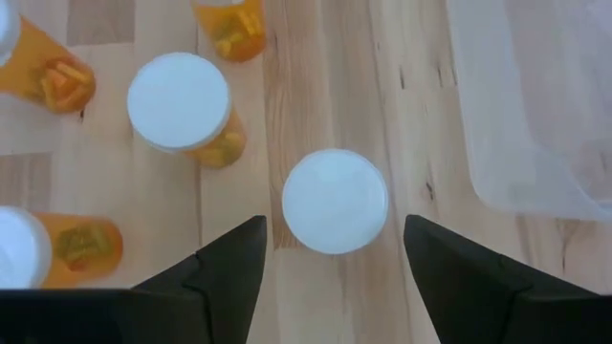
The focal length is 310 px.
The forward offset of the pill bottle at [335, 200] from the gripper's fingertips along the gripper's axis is 2 cm.
